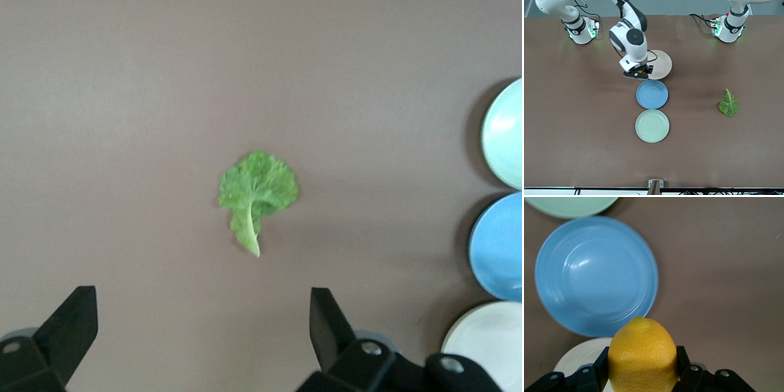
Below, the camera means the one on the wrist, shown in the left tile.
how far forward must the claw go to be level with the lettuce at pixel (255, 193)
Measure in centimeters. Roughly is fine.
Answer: Still 44 centimeters.
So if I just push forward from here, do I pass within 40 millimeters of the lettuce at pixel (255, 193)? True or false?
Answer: False.
